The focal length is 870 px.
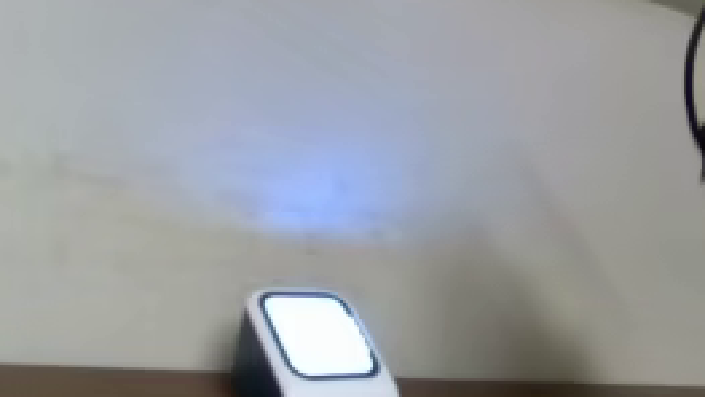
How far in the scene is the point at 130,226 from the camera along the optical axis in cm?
61.6

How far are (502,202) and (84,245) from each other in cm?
32.9

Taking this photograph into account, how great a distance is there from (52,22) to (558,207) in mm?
422

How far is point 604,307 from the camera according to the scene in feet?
2.594

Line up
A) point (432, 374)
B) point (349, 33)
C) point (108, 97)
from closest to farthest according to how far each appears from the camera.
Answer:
point (108, 97) < point (349, 33) < point (432, 374)

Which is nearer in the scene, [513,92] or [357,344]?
[357,344]

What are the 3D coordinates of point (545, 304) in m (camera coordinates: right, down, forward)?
(0.173, 0.095, 0.766)

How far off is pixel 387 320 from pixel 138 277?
0.205 m

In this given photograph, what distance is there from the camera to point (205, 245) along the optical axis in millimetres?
639

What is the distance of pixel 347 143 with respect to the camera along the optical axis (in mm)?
656

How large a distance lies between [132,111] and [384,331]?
26.8 centimetres

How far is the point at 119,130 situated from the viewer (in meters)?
0.595

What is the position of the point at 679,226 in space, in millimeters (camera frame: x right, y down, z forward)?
(306, 26, 798)

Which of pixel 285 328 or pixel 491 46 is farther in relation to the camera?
pixel 491 46

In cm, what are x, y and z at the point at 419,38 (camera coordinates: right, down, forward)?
(5.0, -11.7, 65.4)

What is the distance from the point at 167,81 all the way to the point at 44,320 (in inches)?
7.32

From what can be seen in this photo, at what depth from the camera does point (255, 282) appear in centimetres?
66.1

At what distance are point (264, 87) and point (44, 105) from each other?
0.144m

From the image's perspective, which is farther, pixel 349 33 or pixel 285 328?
pixel 349 33

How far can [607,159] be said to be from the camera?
0.745 metres

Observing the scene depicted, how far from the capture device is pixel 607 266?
2.557ft

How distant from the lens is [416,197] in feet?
2.260

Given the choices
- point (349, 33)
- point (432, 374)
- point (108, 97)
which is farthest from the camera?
point (432, 374)
